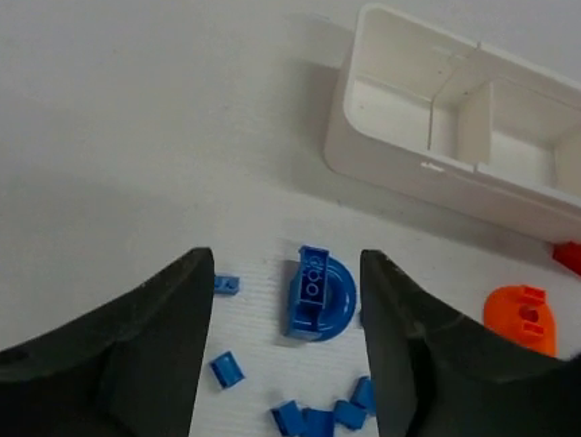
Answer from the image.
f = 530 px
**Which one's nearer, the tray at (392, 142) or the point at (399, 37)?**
the tray at (392, 142)

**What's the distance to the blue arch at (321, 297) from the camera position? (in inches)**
11.3 in

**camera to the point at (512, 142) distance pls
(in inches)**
15.4 in

